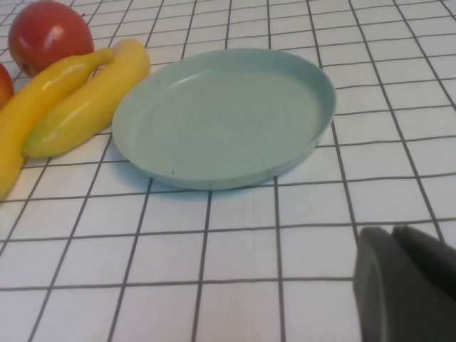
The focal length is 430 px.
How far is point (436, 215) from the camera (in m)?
0.28
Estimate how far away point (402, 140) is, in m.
0.33
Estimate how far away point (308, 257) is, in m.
0.27
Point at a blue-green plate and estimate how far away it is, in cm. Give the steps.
Location: (221, 117)
Opposite edges: (113, 133), (335, 105)
Apparent size = sqrt((335 - 113)**2 + (133 - 105)**2) = 224 px
Actual size ~ 18.2 cm
Distance from the camera = focal length * actual size / apparent size = 430 * 18.2 / 224 = 34.9 cm
